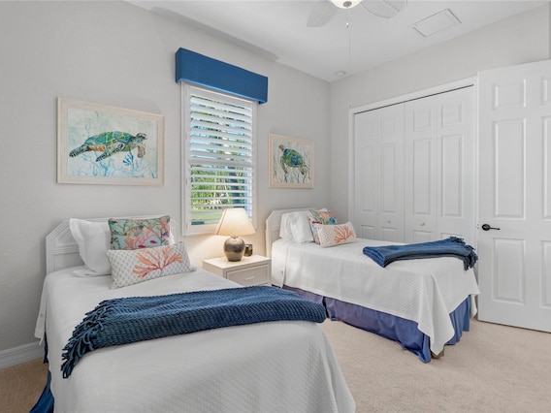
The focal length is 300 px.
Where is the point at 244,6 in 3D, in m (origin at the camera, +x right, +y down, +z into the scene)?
(-0.27, -1.77, 2.65)

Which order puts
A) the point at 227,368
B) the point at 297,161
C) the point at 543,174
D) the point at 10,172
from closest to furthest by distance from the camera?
the point at 227,368 < the point at 10,172 < the point at 543,174 < the point at 297,161

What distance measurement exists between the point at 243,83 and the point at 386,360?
2875 mm

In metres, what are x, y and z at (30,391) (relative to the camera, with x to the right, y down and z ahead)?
(-1.51, 1.14, 1.85)

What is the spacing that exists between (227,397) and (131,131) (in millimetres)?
2301

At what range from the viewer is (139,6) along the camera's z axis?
2633 mm

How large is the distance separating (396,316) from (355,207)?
2.04 metres

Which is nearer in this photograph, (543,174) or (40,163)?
(40,163)

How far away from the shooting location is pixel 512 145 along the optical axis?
2750 millimetres

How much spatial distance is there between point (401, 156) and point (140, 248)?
3.10m

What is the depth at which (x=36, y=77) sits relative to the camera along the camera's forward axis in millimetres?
2180

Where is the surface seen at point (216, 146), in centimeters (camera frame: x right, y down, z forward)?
(-61, -62, 311)

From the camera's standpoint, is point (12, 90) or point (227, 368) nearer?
point (227, 368)

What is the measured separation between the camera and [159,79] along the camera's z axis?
2756 mm

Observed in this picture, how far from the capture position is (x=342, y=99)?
14.1 ft

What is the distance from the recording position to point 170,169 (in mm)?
2824

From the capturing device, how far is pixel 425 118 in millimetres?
3479

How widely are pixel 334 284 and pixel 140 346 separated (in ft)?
6.62

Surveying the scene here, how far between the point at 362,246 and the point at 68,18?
3.20 meters

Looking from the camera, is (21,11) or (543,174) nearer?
(21,11)

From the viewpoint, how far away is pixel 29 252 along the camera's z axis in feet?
7.12

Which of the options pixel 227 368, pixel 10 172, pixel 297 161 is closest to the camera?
pixel 227 368

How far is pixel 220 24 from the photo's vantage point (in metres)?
2.93
